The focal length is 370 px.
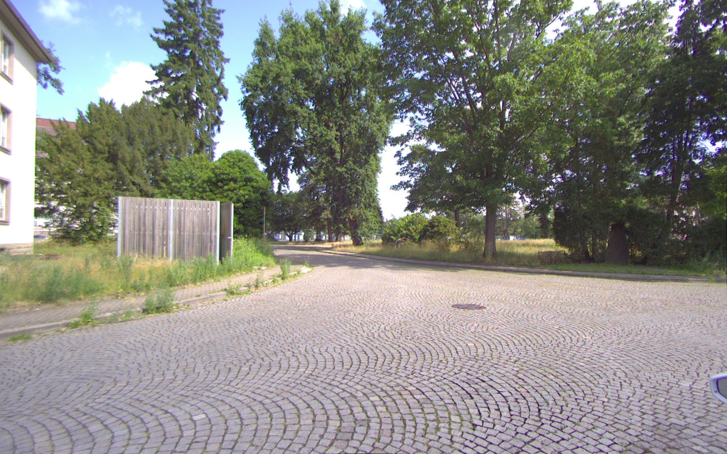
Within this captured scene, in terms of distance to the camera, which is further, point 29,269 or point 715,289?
point 715,289

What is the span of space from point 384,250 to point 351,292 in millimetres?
19254

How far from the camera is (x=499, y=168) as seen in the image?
2033cm

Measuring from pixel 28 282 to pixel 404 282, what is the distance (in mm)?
9730

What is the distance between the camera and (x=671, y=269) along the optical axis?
16830 mm

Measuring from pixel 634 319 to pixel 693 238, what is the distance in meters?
17.4

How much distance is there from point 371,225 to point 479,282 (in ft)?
101

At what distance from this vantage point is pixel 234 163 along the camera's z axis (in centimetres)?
2415

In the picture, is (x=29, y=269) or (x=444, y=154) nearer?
(x=29, y=269)

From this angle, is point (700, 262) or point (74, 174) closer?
point (700, 262)

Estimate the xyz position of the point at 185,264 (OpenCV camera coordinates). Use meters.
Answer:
(-6.52, 1.20, 13.42)

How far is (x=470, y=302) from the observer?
856cm

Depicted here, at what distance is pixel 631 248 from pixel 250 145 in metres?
37.0

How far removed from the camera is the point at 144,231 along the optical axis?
1334 centimetres

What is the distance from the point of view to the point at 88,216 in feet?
93.3

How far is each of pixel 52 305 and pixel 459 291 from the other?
9708 mm

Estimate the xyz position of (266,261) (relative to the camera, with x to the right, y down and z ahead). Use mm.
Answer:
(-4776, 1486, 17909)

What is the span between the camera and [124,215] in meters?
13.1

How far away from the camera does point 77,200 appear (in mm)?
24681

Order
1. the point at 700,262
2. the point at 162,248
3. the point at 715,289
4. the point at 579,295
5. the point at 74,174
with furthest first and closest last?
the point at 74,174
the point at 700,262
the point at 162,248
the point at 715,289
the point at 579,295

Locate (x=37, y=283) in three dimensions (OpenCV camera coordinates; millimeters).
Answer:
(-7443, 1174, 8447)

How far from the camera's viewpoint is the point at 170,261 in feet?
36.8

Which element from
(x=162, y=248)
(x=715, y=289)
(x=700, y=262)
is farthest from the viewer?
(x=700, y=262)
